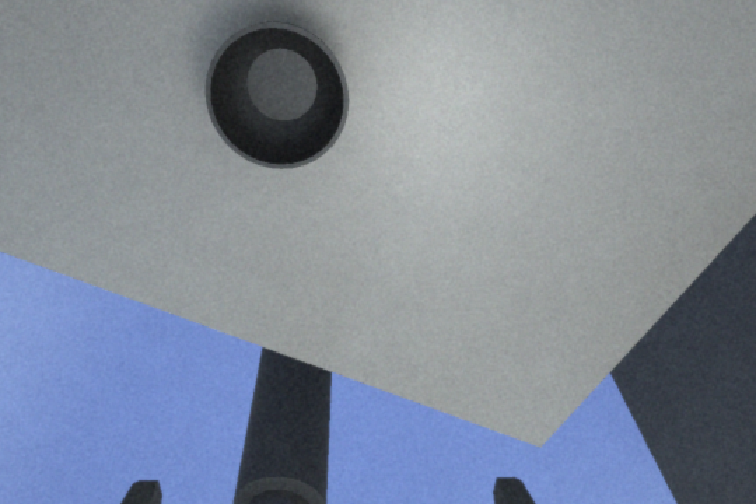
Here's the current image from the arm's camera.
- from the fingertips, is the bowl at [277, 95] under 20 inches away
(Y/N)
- Y
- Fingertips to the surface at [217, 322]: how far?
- Approx. 15.3 inches
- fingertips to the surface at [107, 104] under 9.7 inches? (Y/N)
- N
